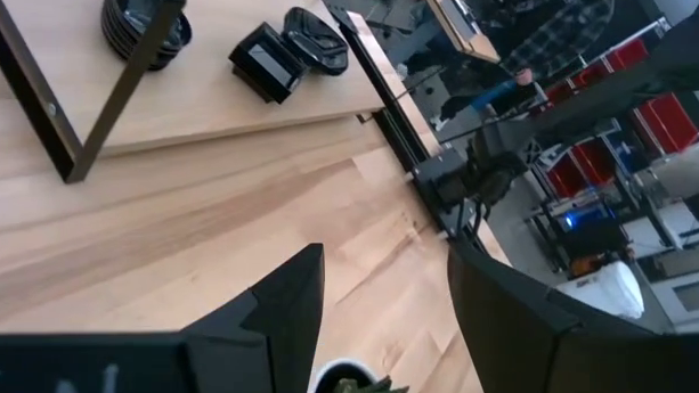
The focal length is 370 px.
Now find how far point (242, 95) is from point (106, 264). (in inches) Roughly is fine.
around 7 inches
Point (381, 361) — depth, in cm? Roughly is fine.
around 38 centimeters
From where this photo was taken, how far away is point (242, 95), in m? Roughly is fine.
around 0.35 meters
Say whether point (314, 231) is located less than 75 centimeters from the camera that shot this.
yes
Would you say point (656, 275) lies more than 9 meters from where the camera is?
no
